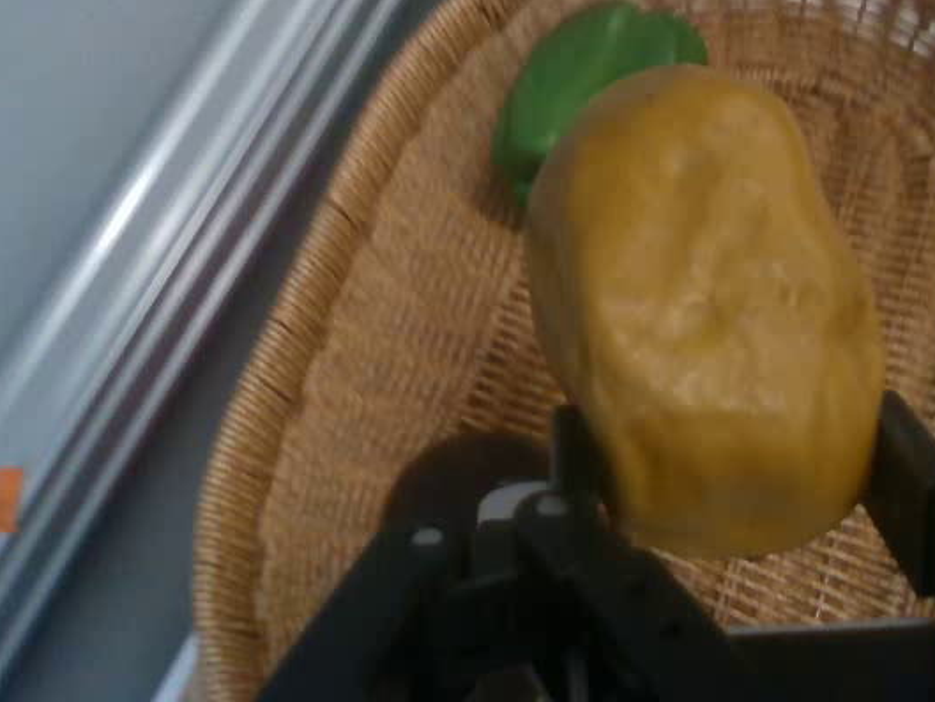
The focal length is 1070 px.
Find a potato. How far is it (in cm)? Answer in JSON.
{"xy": [702, 306], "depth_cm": 15.8}
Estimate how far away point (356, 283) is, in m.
0.385
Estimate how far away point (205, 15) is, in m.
0.552
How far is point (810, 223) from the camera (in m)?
0.167
